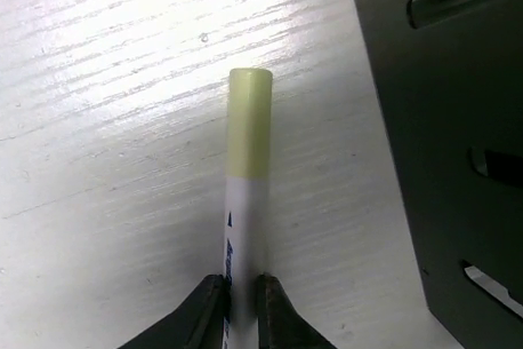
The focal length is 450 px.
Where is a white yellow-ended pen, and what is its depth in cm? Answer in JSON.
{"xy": [249, 94], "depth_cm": 12.9}
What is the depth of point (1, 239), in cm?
14.2
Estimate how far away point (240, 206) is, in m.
0.138
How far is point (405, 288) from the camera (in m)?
0.156
